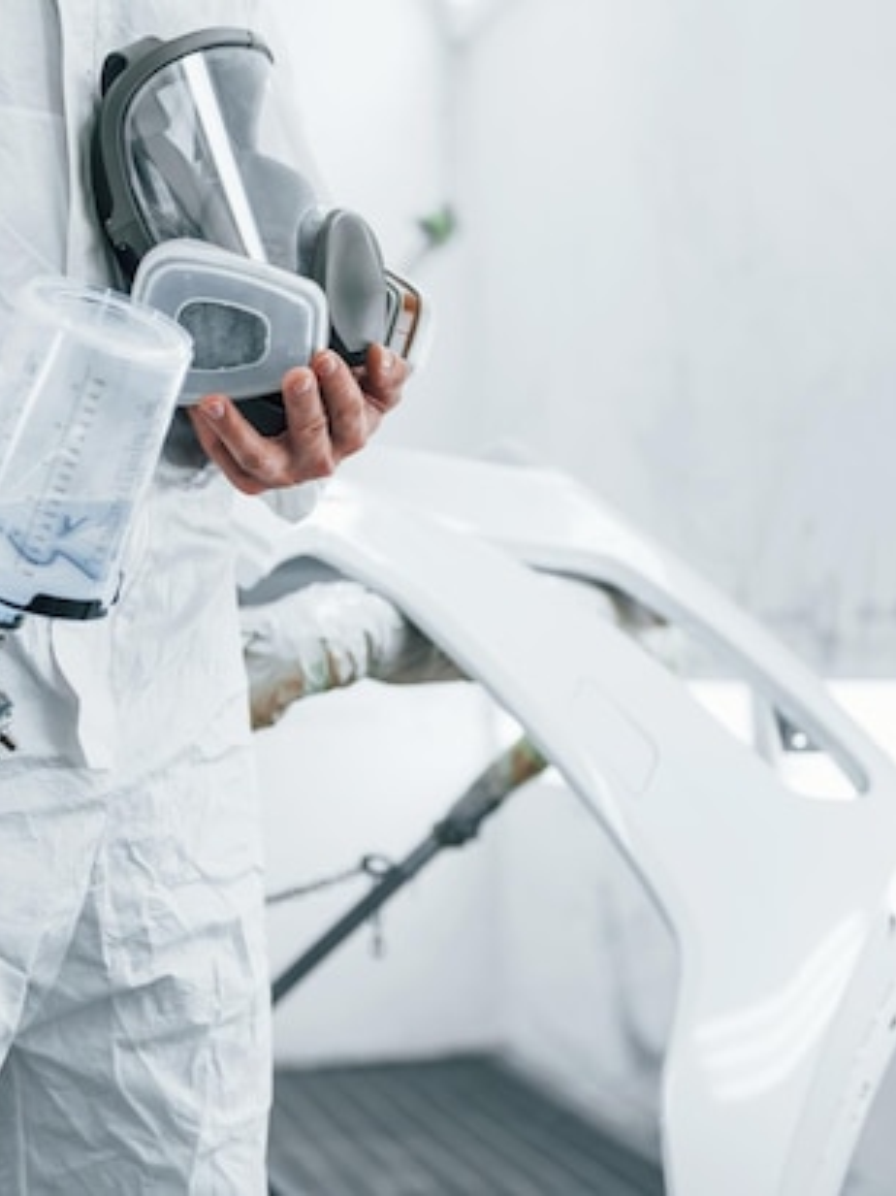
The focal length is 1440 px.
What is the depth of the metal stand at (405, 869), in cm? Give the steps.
Edges: (273, 1005), (537, 747)
True size: about 41.5 cm
Size in the image = sqrt((537 - 273)^2 + (1005 - 747)^2) = 369 px
Depth = focal length * true size / size in the image = 1440 * 41.5 / 369 = 162.0 cm
